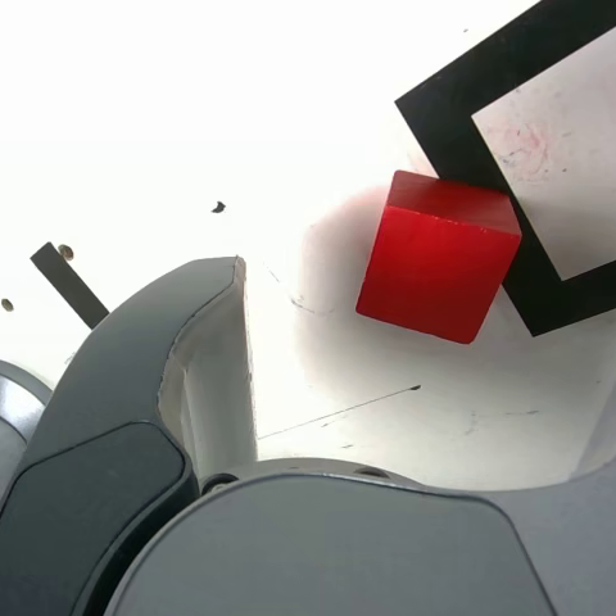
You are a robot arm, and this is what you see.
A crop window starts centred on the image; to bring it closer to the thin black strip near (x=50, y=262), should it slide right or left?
left

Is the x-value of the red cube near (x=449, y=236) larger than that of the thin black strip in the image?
yes

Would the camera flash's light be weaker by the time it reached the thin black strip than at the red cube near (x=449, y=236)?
yes

